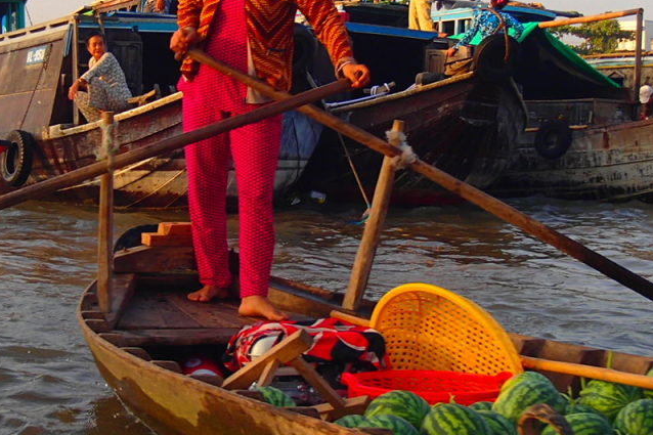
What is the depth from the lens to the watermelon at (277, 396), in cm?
275.2
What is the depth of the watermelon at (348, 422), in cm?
252.1
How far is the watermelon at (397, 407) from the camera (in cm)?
258.8
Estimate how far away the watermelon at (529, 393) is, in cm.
259.6
